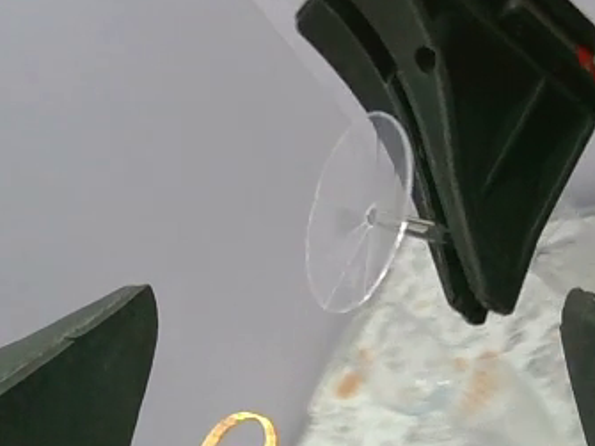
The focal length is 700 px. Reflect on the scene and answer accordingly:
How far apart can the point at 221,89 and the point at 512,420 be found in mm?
508

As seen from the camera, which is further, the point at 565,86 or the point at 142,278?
the point at 142,278

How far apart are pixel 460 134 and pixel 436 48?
0.03m

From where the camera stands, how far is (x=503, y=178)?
21.9 cm

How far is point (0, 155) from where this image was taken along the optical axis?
0.70m

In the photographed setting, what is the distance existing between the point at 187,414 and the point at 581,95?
2.195 ft

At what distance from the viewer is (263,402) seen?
87.0 cm

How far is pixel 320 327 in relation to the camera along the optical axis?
36.84 inches

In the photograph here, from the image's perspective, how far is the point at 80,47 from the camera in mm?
758

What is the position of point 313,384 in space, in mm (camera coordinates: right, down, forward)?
(22, 212, 918)

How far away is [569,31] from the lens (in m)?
0.23

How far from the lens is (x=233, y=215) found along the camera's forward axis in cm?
86.5

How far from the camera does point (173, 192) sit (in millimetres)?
816

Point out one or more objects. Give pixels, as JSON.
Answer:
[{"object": "wine glass", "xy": [350, 221]}]

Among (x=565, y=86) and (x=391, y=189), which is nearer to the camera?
(x=391, y=189)

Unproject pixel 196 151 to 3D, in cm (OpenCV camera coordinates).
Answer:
(-11.7, -8.4, 83.8)

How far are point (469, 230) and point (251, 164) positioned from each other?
0.69 m

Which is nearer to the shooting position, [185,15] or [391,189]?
[391,189]
